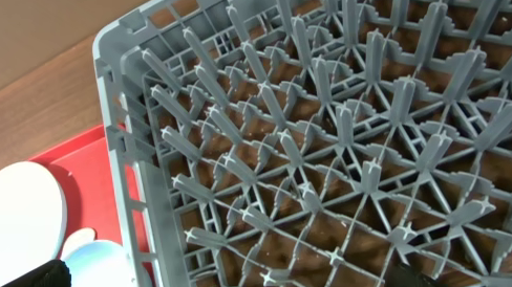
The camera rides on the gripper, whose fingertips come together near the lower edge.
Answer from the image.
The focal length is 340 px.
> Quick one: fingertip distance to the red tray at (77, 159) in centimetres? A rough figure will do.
44cm.
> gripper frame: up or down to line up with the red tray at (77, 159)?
Down.
